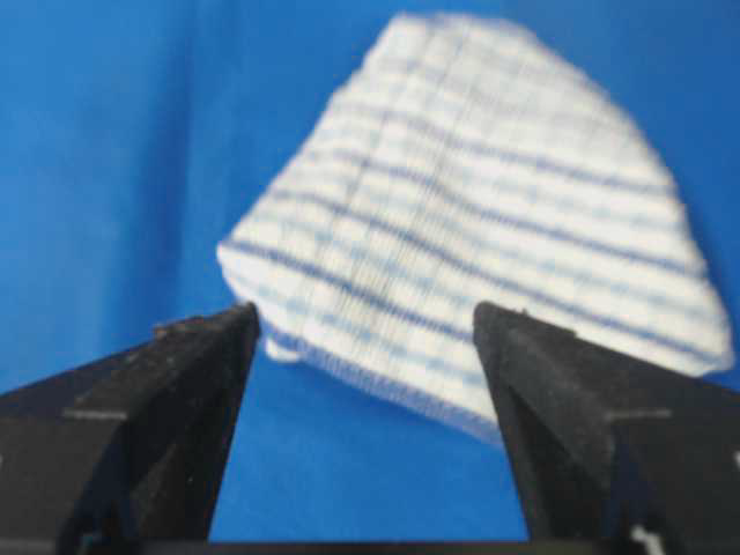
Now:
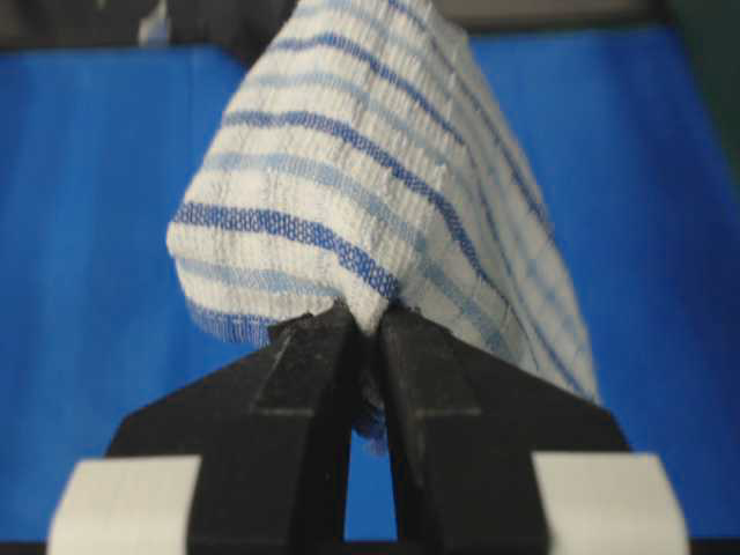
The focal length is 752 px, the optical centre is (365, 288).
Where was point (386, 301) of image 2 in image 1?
moved
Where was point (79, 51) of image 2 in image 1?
out of view
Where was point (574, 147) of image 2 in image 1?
out of view
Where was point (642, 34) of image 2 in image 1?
out of view
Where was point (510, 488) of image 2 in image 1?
on the gripper
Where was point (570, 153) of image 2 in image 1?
out of view
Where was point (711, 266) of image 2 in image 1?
out of view
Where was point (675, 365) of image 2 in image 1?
out of view
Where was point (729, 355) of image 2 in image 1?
out of view
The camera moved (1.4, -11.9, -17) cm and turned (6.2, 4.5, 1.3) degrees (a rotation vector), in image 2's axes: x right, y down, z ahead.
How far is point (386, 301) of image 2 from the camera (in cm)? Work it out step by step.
Match in image 1: it moved, so can't triangulate
Depth by eye ≈ 13.4 cm
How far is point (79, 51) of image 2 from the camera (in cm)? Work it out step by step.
Match in image 1: out of view, so can't triangulate
Depth by eye ≈ 66.7 cm
